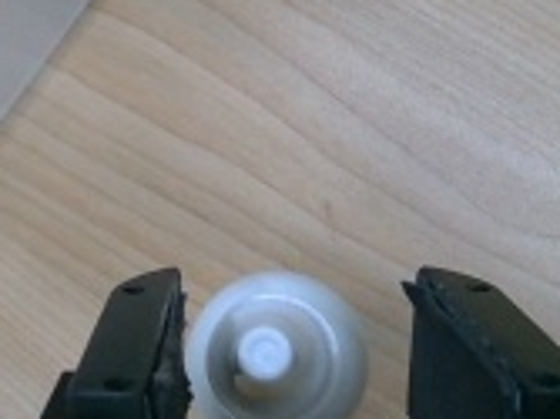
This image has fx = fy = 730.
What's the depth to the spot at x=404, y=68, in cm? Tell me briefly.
The spot at x=404, y=68 sits 18.2 centimeters from the camera.
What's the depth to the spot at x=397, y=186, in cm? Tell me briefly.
The spot at x=397, y=186 sits 17.6 centimeters from the camera.
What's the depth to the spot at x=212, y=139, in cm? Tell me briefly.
The spot at x=212, y=139 sits 17.9 centimeters from the camera.
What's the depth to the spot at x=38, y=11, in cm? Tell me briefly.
The spot at x=38, y=11 sits 18.7 centimeters from the camera.
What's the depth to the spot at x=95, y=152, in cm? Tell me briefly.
The spot at x=95, y=152 sits 17.8 centimeters from the camera.
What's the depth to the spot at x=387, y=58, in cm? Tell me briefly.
The spot at x=387, y=58 sits 18.3 centimeters from the camera.
